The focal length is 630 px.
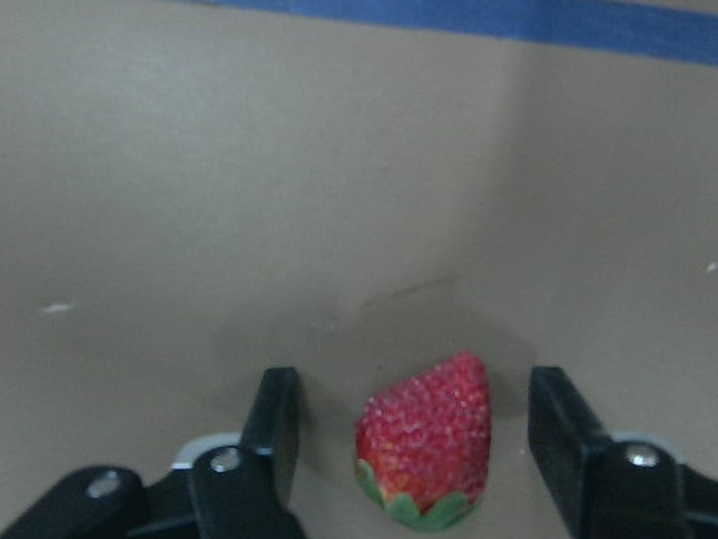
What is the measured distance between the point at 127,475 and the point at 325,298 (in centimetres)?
5.5

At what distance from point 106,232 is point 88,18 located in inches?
1.71

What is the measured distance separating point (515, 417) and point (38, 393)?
115 millimetres

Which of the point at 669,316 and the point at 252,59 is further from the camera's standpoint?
the point at 669,316

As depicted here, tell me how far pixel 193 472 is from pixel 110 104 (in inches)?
2.91

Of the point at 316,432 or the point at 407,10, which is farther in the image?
the point at 316,432

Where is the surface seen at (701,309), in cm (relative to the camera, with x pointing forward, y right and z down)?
(14.7, 8.1, 1.0)

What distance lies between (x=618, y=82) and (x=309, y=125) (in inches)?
2.54

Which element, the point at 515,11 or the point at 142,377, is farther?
the point at 142,377

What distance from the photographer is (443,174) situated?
13.3 cm

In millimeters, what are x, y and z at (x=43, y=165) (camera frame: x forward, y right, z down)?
(130, -66, -22)

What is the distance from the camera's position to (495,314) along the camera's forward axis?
146 mm

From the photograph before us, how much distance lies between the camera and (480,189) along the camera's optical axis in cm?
13.5

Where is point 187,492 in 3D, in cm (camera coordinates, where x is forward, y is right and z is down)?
(10.2, -2.7, 3.6)

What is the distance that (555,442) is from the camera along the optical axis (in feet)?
0.445

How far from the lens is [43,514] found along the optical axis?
97 millimetres

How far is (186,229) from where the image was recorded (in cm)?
13.6

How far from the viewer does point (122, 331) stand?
0.144 m

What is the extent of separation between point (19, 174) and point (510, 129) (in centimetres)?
10.3

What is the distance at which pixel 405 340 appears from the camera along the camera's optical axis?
14.7 cm

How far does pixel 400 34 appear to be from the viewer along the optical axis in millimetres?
122
